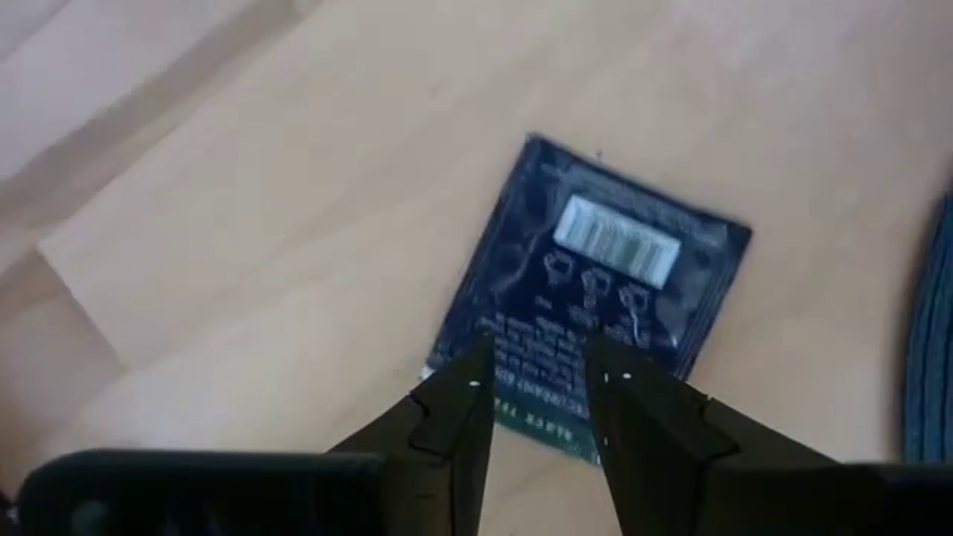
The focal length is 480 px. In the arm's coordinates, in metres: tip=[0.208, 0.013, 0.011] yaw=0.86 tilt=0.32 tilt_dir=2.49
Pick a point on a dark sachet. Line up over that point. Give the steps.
Dark sachet: pixel (594, 283)
Spot straight below the gripper: (521, 346)
Error right in the picture ≈ 0.018 m
Error up in the picture ≈ 0.016 m
Picture right, in the arm's axes = (cos(yaw), sin(yaw)) = (cos(0.86), sin(0.86)) = (0.652, 0.758)
Picture up, in the arm's axes = (-sin(yaw), cos(yaw)) = (-0.758, 0.652)
Move = error right × picture right + error up × picture up = 0.018 × (0.652, 0.758) + 0.016 × (-0.758, 0.652) = (0.000, 0.024) m
Goal = tip + move = (0.208, 0.013) + (0.000, 0.024) = (0.208, 0.037) m
Length of the move = √(0.000² + 0.024²) = 0.024 m
Lined up to begin with (within 0.02 m)? 0.024 ≥ 0.02, so no
